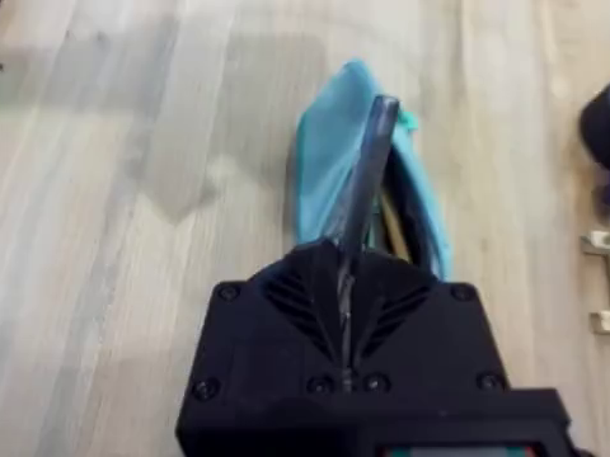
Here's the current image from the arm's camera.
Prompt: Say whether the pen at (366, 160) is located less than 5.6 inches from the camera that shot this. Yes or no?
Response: no

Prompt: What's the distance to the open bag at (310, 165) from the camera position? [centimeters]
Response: Roughly 35.2 centimeters from the viewpoint.

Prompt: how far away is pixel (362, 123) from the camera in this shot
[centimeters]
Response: Estimated at 30.3 centimeters.

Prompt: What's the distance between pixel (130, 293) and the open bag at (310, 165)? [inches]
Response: Roughly 6.3 inches in a straight line.

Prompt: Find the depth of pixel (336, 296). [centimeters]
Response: Close to 16.5 centimeters.

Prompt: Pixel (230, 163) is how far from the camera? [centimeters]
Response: Roughly 39.0 centimeters.

